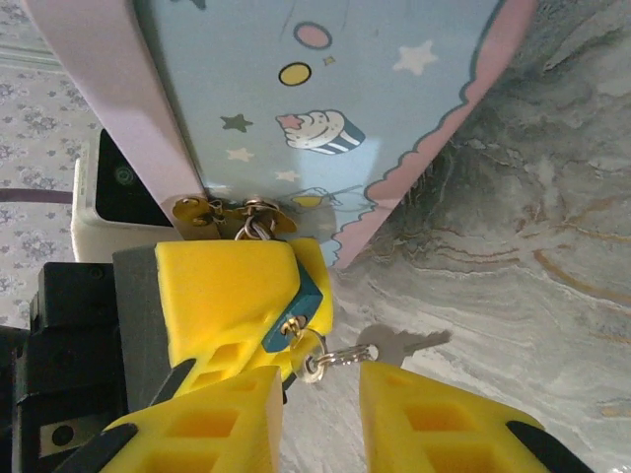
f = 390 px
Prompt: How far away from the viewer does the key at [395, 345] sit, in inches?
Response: 8.0 in.

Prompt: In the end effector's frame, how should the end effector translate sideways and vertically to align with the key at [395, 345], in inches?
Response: 1.6 in to the right and 2.7 in down.

